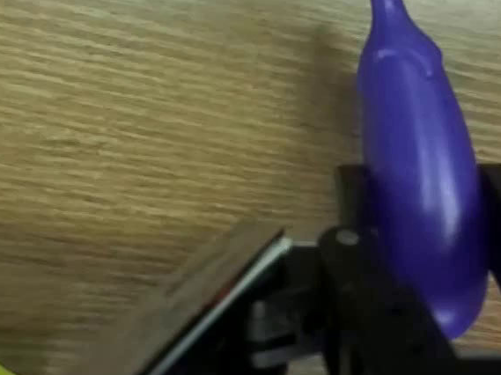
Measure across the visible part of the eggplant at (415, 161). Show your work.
Real span ≈ 2.6 cm
Opposite edges: (368, 171), (473, 150)
Span in the image = √((473 - 368)² + (171 - 150)²) = 107 px
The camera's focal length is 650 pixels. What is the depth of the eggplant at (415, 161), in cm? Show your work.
Depth = focal length · real span / span in the image = 650 · 2.6 / 107 = 15.8 cm
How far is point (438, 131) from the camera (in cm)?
15.9
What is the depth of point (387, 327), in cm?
9.2
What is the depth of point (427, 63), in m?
0.167
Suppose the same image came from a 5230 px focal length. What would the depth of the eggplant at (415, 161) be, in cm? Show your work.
Depth = focal length · real span / span in the image = 5230 · 2.6 / 107 = 127.1 cm
